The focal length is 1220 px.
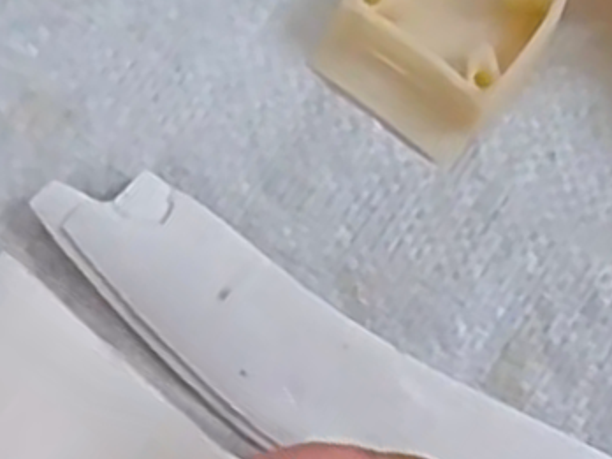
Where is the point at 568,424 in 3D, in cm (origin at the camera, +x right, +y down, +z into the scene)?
(6.3, 4.7, 29.4)

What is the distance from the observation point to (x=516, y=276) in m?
0.300

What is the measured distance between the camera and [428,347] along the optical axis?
0.296 metres

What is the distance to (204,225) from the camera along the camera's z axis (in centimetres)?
29.1

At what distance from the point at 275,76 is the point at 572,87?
0.076 m

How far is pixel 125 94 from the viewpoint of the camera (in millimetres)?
306

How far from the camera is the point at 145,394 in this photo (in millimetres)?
163

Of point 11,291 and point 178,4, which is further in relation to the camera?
point 178,4

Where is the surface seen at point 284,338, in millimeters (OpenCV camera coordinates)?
(-5, 26, 289)

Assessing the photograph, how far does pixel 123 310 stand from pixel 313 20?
0.295 feet

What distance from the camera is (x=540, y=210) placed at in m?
0.306

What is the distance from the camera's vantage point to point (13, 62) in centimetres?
30.4

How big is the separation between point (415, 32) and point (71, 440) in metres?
0.172

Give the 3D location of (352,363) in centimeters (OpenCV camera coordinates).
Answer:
(1.1, 3.1, 28.9)

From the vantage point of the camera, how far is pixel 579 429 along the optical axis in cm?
29.4

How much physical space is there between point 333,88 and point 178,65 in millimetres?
40

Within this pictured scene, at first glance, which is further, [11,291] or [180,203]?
[180,203]

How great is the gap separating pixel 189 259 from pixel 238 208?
0.020 meters

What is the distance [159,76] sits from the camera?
0.307m

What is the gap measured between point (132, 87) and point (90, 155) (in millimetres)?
21
